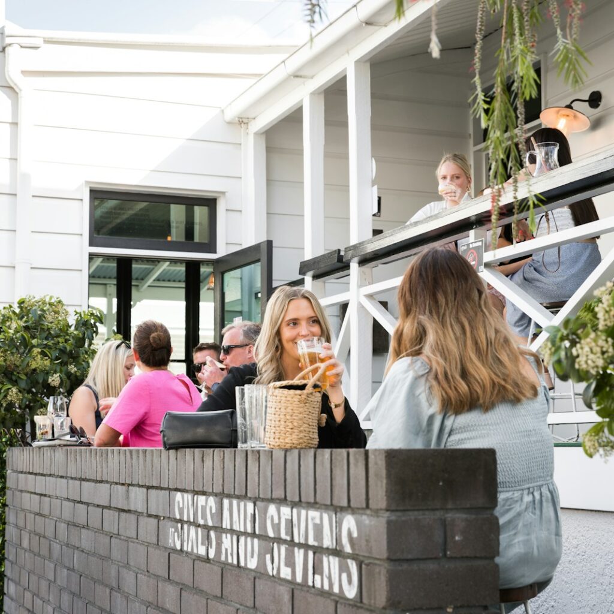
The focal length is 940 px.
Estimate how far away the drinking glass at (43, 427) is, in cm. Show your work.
Endpoints: (41, 415), (41, 439)
Actual span ≈ 12.4 cm
Apparent span = 439 − 415 = 24 px
Depth = focal length × actual span / apparent span = 940 × 12.4 / 24 = 485.7 cm
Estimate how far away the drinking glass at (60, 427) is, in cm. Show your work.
Endpoints: (61, 416), (61, 437)
Actual span ≈ 10.3 cm
Apparent span = 437 − 416 = 21 px
Depth = focal length × actual span / apparent span = 940 × 10.3 / 21 = 461.0 cm
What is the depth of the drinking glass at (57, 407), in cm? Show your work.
Endpoints: (57, 395), (57, 416)
Actual span ≈ 10.4 cm
Apparent span = 416 − 395 = 21 px
Depth = focal length × actual span / apparent span = 940 × 10.4 / 21 = 465.5 cm
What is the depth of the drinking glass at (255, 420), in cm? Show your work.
Endpoints: (255, 384), (255, 448)
Actual span ≈ 16.8 cm
Apparent span = 448 − 384 = 64 px
Depth = focal length × actual span / apparent span = 940 × 16.8 / 64 = 246.8 cm
